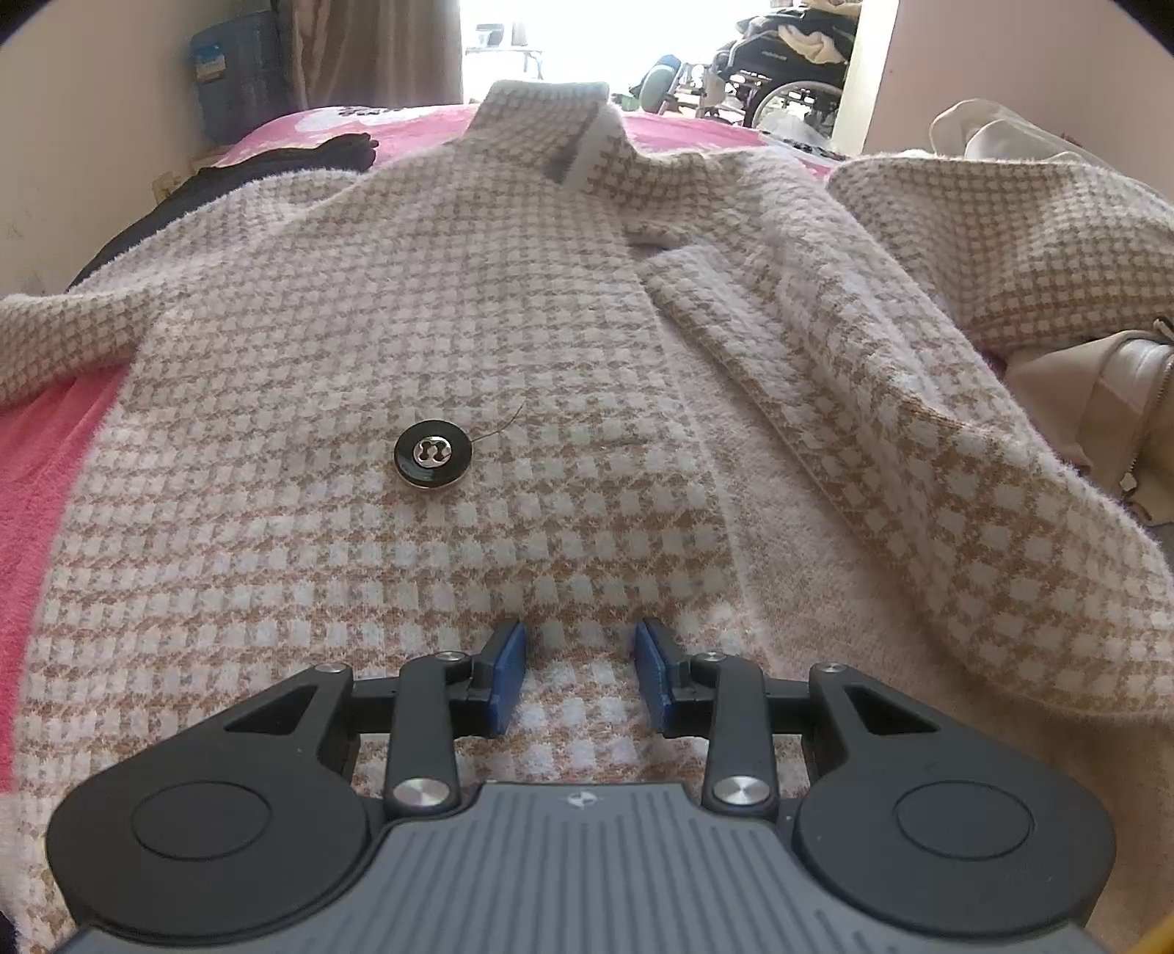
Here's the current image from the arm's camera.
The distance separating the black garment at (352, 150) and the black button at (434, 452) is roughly 0.37 meters.
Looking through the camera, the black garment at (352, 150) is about 0.35 meters away.
